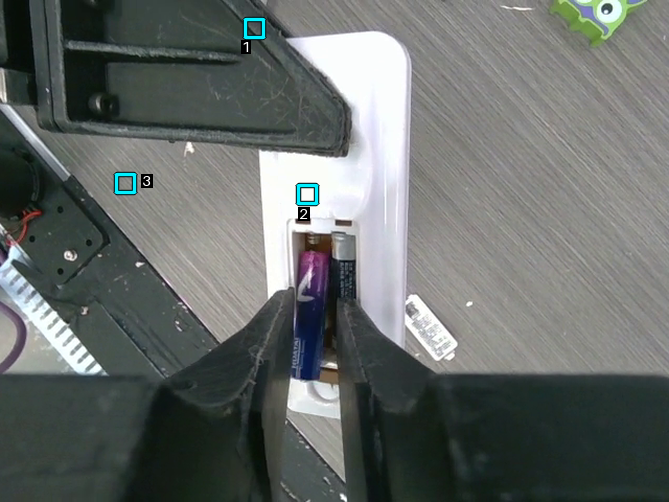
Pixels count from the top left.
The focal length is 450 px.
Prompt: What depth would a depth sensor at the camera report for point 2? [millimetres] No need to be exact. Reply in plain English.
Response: 143 mm from the camera.

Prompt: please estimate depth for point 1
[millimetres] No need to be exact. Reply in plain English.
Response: I'd say 124 mm.

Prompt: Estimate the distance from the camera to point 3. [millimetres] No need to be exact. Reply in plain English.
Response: About 404 mm from the camera.

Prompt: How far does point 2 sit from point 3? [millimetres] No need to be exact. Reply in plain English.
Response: About 320 mm apart.

